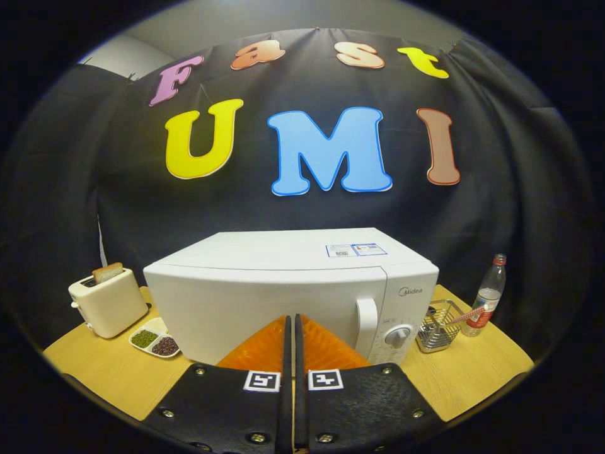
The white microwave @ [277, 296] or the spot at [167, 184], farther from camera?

The spot at [167, 184]

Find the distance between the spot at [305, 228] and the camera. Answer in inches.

23.4 in

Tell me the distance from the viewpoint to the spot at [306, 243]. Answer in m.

0.345 m

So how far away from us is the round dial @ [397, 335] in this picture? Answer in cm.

21.4 cm

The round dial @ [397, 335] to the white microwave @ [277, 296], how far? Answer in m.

0.170 m

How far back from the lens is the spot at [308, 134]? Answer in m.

0.545 m

